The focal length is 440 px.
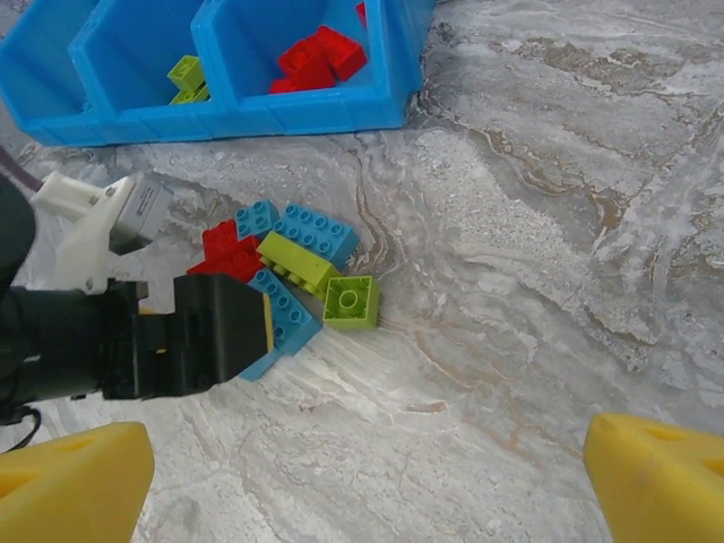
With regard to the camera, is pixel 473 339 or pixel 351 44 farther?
pixel 351 44

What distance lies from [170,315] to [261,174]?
0.214 metres

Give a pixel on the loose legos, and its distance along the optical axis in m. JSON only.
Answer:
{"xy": [289, 267], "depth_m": 0.314}

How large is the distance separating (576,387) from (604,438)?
0.179 meters

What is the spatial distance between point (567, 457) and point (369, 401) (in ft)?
0.386

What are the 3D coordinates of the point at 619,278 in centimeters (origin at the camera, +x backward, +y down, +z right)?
(-26.5, 0.4, 15.5)

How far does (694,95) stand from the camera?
11.85 inches

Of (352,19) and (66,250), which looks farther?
(352,19)

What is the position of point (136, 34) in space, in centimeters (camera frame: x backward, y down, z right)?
(-45.1, -24.5, -23.4)

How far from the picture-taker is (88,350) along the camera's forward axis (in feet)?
0.717

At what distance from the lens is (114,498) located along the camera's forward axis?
0.081 m

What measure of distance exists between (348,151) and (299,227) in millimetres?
93

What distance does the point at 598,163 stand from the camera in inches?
11.91

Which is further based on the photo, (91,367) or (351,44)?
(351,44)

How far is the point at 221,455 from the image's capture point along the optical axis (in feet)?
0.993

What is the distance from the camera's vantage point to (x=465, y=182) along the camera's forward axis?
33.3 centimetres

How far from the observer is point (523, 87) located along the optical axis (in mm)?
354

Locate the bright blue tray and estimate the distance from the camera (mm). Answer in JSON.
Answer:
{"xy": [227, 119], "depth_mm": 390}

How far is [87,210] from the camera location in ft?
0.826
